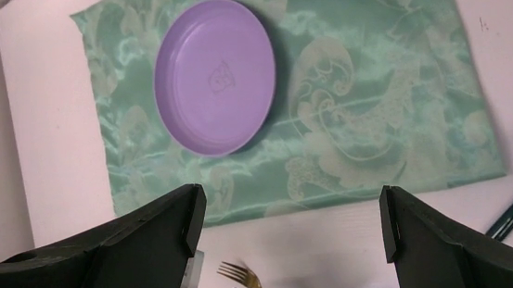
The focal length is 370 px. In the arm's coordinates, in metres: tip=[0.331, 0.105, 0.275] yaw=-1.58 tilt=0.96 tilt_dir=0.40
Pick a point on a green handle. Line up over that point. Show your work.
Green handle: at (510, 219)
Where the gripper would land: (422, 163)
Offset right in the picture: about 0.078 m
Offset up in the picture: about -0.048 m
Picture right, in the arm's axes = (cos(yaw), sin(yaw)) = (cos(-1.58), sin(-1.58)) = (-0.009, -1.000)
Picture up, in the arm's axes = (-sin(yaw), cos(yaw)) = (1.000, -0.009)
Move = offset right * picture right + offset up * picture up = 0.078 * (-0.009, -1.000) + (-0.048) * (1.000, -0.009) = (-0.049, -0.078) m
Goal = tip + move = (0.331, 0.105) + (-0.049, -0.078) = (0.282, 0.027) m
Length of the move = sqrt((-0.049)^2 + (-0.078)^2) = 0.092 m
Lined up before the move (within 0.02 m)? 0.092 >= 0.02, so no
